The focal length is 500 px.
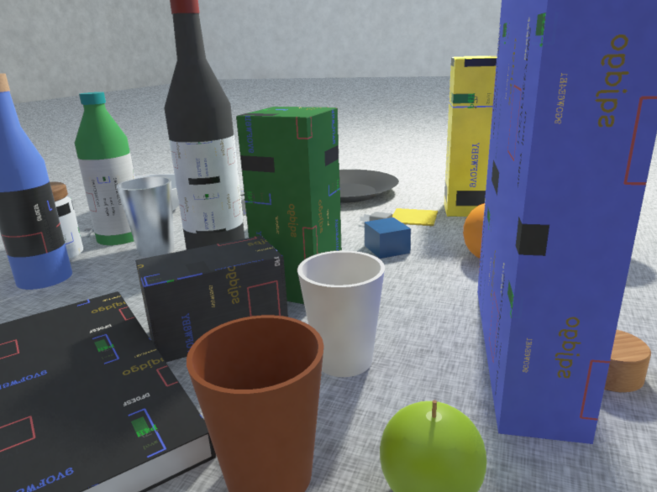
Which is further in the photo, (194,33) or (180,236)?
(180,236)

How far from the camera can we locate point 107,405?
0.343 meters

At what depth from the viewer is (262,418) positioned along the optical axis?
0.250m

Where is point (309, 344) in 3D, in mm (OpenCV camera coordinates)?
(-11, 58, 295)

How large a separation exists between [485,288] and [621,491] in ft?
0.633

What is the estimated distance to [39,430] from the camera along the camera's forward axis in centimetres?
32.3

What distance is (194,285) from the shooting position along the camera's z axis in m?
0.413

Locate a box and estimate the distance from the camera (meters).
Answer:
(291, 183), 0.464 meters

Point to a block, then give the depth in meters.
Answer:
[387,238], 0.605 meters

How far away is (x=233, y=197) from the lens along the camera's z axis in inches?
23.84

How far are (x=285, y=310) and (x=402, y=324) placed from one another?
0.110 meters

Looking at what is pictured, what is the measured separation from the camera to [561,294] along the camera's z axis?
288 millimetres

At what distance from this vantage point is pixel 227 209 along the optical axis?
60.2cm

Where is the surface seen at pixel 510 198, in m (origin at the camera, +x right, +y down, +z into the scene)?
(0.119, -0.031, 0.324)

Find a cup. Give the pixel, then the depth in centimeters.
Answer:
(344, 307), 36.5 centimeters

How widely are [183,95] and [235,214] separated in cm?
15.1

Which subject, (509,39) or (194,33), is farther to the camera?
(194,33)

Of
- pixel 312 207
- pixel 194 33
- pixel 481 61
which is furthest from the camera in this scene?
pixel 481 61

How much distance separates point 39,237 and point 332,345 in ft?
1.230

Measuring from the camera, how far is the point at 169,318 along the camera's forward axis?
413 mm
